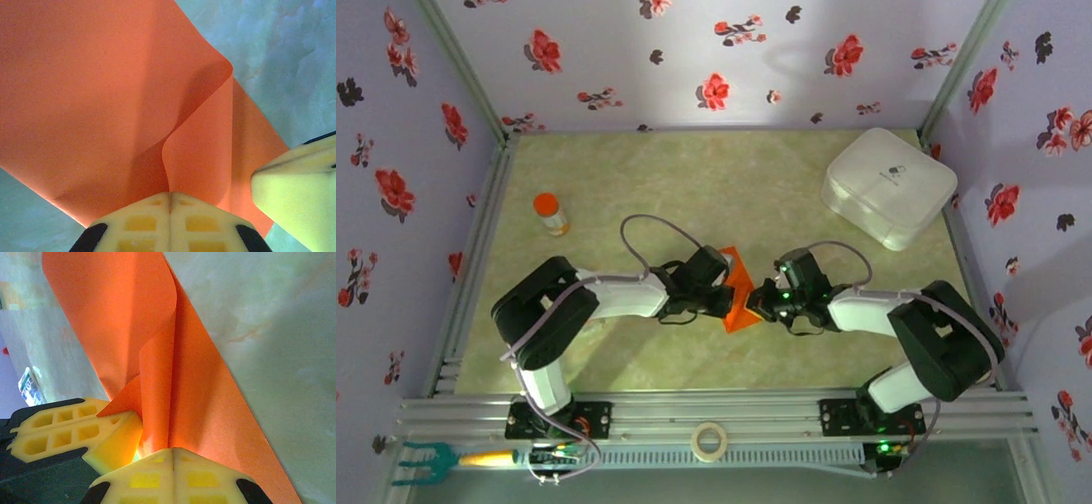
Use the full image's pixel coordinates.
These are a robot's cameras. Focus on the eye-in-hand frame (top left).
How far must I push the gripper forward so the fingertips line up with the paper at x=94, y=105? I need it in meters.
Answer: approx. 0.008 meters
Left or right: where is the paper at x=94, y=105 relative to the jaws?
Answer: left
